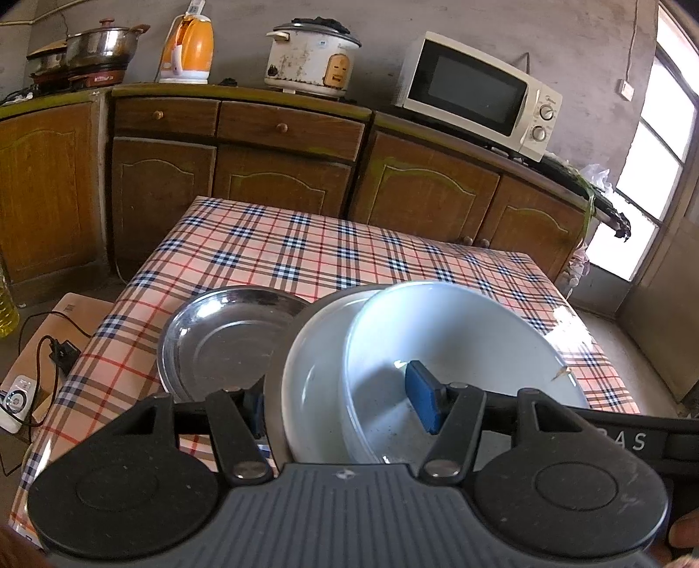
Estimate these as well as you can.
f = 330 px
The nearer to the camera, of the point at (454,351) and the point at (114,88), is the point at (454,351).
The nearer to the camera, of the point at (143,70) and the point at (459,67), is the point at (459,67).
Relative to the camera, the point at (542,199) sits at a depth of 0.811 meters.
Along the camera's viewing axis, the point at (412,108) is 0.758 meters out.
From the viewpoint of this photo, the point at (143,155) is 0.733 meters away.
